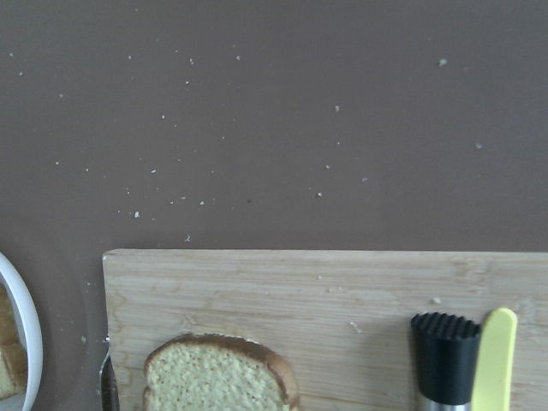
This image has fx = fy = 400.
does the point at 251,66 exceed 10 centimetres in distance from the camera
Yes.
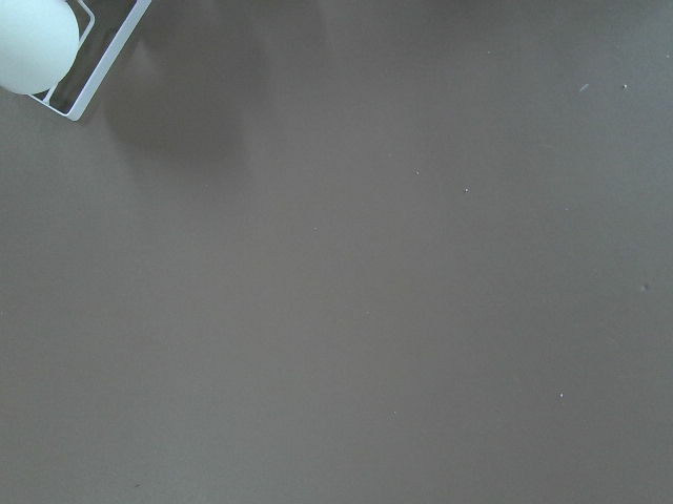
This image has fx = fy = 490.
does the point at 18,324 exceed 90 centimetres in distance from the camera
No.
